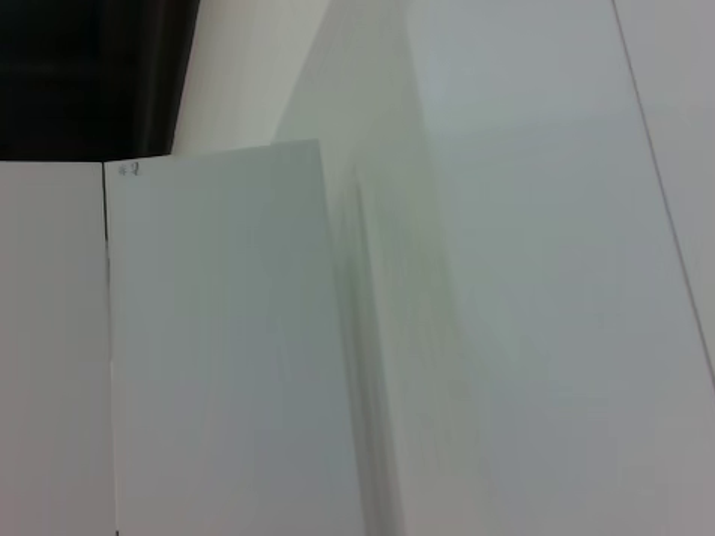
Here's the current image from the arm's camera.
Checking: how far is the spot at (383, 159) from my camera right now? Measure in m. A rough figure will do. 1.2 meters
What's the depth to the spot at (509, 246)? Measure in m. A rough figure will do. 0.8 meters
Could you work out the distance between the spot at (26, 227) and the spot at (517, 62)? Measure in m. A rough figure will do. 1.0 meters
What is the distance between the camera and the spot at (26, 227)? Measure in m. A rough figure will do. 1.5 meters
